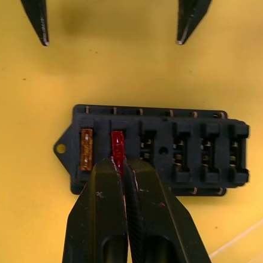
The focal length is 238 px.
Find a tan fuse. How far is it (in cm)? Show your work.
Position in the image: (85, 148)
Edge pixels: (85, 129), (85, 171)
Apparent size = 171 - 129 = 42 px
True size ≈ 1.9 cm
Depth = focal length × true size / apparent size = 238 × 1.9 / 42 = 10.8 cm
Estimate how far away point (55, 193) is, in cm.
13.1
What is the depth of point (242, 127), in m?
0.11
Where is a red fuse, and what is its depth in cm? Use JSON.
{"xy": [117, 147], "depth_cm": 10.6}
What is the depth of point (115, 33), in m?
0.14
